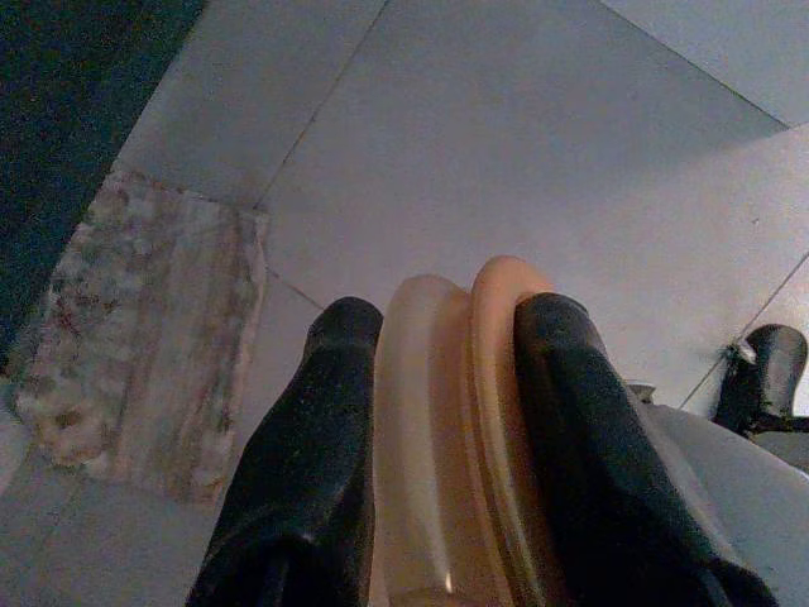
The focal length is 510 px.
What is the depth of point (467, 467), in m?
0.069
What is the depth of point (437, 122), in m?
0.642
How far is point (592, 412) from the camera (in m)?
0.061
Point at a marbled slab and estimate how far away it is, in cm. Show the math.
Location: (138, 342)
Endpoints: (107, 478), (186, 194)
Span in the image = sqrt((186 - 107)^2 + (478 - 194)^2) = 295 px
True span ≈ 41.2 cm
Depth = focal length * true span / span in the image = 510 * 41.2 / 295 = 71.2 cm
